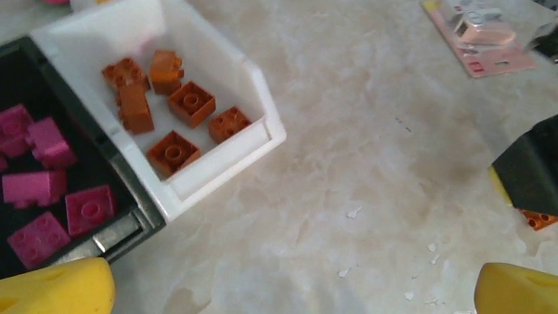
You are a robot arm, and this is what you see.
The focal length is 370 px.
Operator: Seen from the wrist camera, should the robot steer its gripper left or right to approach the pink lego at 35,242?
Robot: left
Operator: If we cropped this photo down to only its left half, would the pink lego at 35,242 still be in it?
Robot: yes
